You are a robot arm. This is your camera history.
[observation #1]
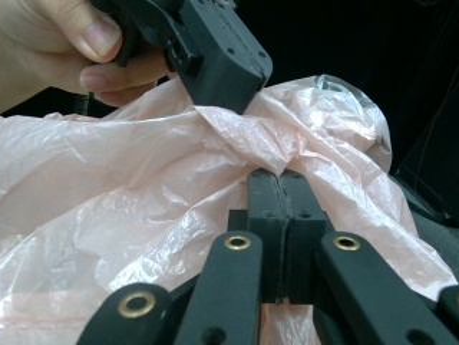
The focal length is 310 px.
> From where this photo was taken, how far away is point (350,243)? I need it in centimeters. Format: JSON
{"answer_cm": 6.8}
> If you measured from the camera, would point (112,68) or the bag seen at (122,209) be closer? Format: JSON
{"answer": "bag seen at (122,209)"}
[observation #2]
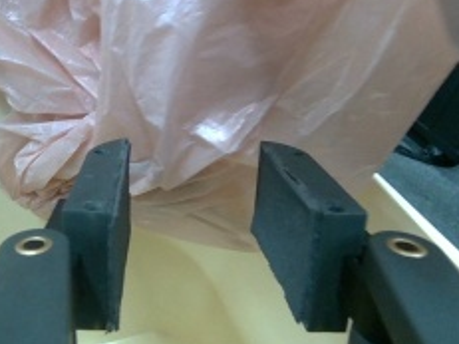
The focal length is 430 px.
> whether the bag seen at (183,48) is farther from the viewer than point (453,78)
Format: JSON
{"answer": false}
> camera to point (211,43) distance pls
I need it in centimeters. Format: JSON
{"answer_cm": 10.3}
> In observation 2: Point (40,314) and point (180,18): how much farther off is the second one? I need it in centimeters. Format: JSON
{"answer_cm": 5.0}
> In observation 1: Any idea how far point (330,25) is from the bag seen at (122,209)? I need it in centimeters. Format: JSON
{"answer_cm": 143.1}
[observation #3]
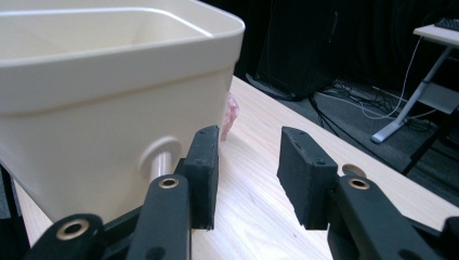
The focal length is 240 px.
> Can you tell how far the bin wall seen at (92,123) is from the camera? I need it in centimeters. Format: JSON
{"answer_cm": 11.9}
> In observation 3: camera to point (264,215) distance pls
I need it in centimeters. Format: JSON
{"answer_cm": 38.9}
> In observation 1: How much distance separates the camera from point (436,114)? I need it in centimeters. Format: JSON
{"answer_cm": 151.0}
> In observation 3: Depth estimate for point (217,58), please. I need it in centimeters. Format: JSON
{"answer_cm": 14.5}
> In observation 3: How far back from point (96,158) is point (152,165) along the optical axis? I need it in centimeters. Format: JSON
{"answer_cm": 4.3}
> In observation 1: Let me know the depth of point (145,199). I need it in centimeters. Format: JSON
{"answer_cm": 11.5}
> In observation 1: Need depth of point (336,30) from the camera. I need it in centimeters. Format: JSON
{"answer_cm": 133.2}
